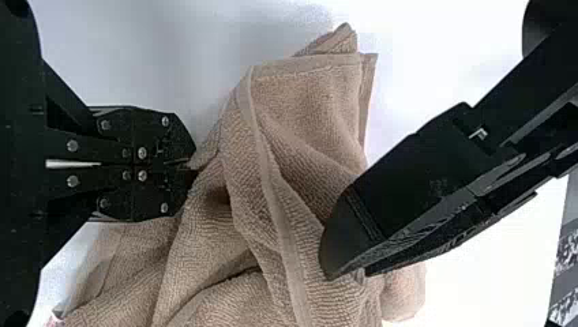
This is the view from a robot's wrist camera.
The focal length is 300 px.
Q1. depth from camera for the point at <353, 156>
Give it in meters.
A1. I'd say 0.208 m.

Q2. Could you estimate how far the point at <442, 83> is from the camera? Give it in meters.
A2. 0.292 m from the camera.

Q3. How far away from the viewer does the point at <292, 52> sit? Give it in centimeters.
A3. It's roughly 21.4 cm from the lens.

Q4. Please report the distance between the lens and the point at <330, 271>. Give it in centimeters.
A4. It's roughly 13.0 cm from the lens.

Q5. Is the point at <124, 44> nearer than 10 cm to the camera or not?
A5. no

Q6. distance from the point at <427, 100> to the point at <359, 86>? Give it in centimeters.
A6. Around 9.5 cm, point to point.

